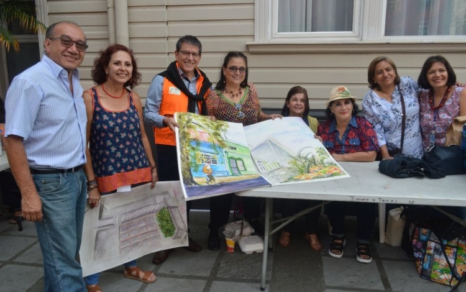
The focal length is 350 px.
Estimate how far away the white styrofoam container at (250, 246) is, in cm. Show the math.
Endpoints: (238, 243), (263, 243)
Actual span ≈ 24.5 cm
Span in pixels = 263 − 238 = 25 px
Depth = focal length × actual span ÷ span in pixels = 350 × 24.5 ÷ 25 = 343.0 cm
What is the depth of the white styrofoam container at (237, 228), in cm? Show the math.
Endpoints: (223, 233), (253, 229)
Actual span ≈ 30.2 cm
Span in pixels = √((253 − 223)² + (233 − 229)²) = 30 px
Depth = focal length × actual span ÷ span in pixels = 350 × 30.2 ÷ 30 = 352.3 cm
